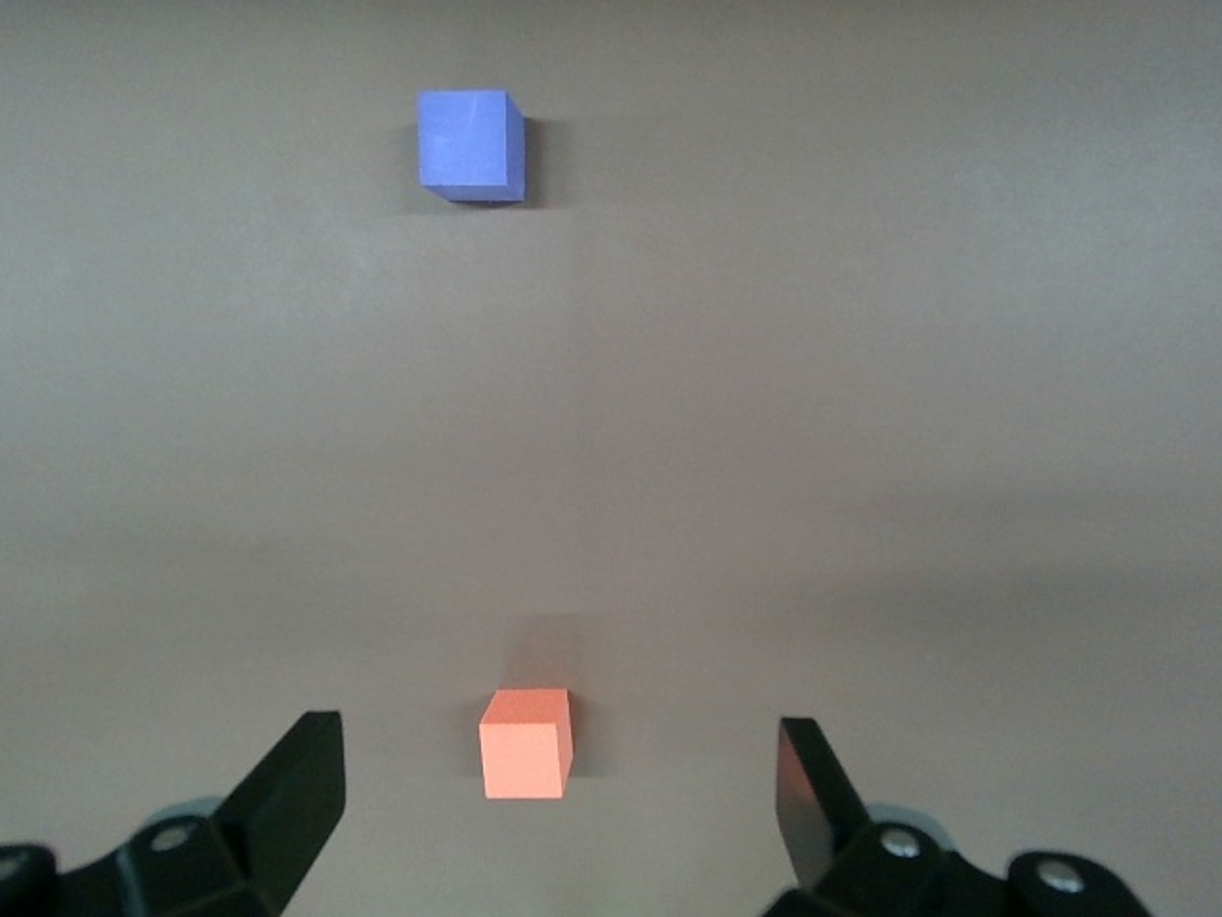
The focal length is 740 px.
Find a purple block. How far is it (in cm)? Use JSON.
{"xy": [468, 148], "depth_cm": 48.9}
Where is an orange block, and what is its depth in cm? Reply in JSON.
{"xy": [526, 742], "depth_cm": 56.3}
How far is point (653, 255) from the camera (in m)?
0.552
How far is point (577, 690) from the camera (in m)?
0.615
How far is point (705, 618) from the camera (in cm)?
59.6
